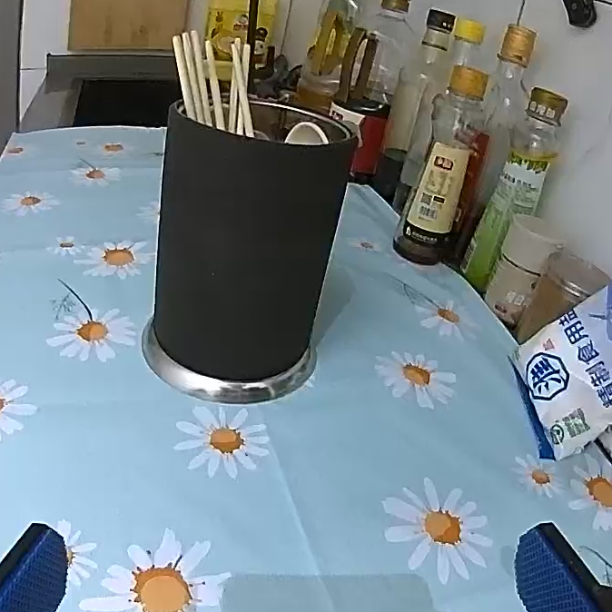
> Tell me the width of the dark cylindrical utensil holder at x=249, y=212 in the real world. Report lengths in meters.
0.099
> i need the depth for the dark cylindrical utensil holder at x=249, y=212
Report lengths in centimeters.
27.6
